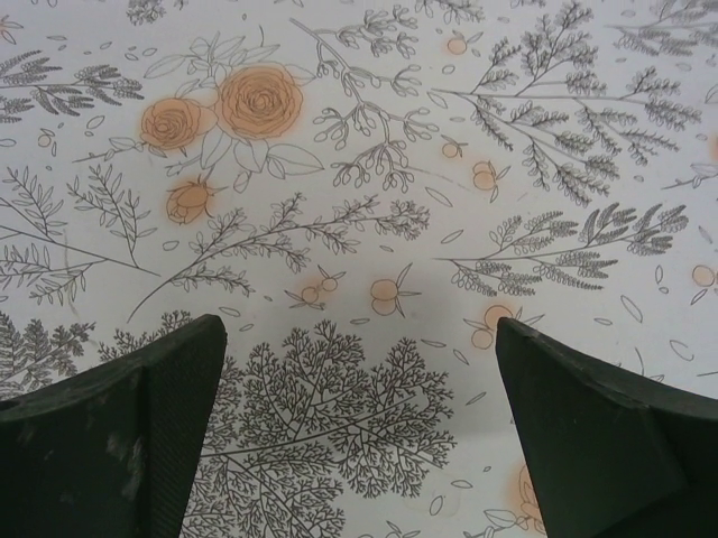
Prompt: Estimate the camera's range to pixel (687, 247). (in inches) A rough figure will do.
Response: 7 in

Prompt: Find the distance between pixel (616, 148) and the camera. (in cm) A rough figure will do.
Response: 20 cm

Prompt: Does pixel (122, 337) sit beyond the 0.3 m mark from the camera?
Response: nope

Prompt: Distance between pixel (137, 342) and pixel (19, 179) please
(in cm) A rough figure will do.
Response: 9 cm

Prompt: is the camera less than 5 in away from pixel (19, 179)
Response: nope

